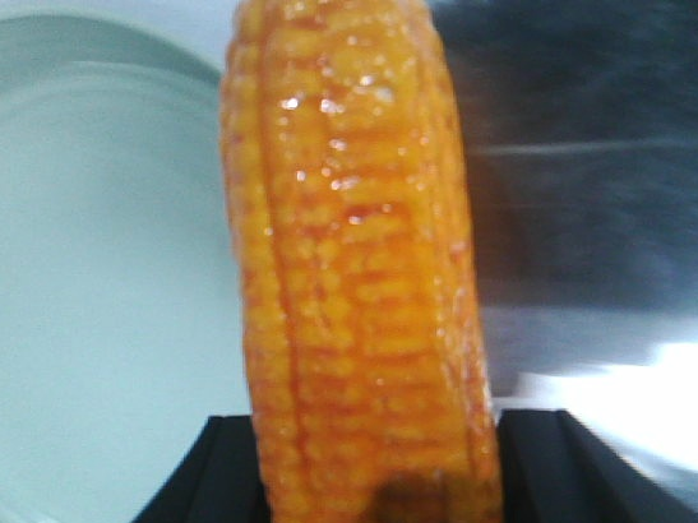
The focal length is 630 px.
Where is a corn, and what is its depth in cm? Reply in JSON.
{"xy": [342, 149], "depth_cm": 8.3}
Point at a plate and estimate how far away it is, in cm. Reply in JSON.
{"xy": [103, 306], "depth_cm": 21.8}
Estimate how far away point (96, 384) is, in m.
0.224
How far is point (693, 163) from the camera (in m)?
0.146
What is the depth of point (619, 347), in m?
0.158
